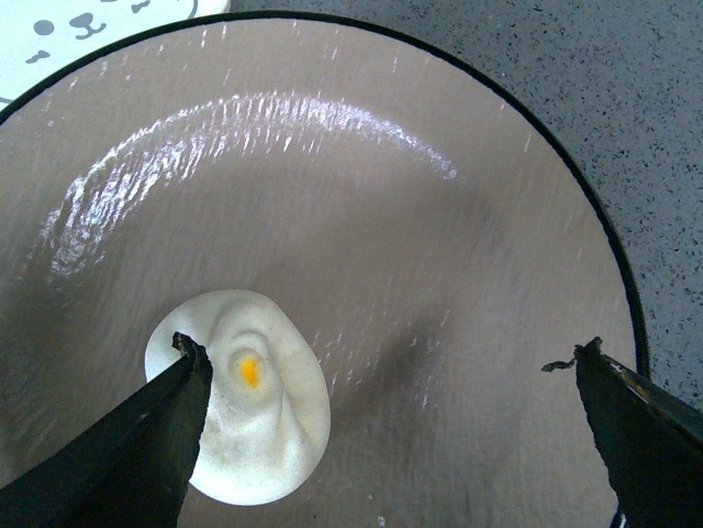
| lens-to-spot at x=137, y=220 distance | 15.7 cm |
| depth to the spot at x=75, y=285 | 14.5 cm |
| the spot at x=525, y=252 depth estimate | 14.7 cm |
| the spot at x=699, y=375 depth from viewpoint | 16.8 cm |
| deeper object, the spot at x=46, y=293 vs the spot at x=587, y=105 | the spot at x=587, y=105 |
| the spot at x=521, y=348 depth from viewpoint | 13.9 cm |
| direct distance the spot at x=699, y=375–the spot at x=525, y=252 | 9.2 cm |
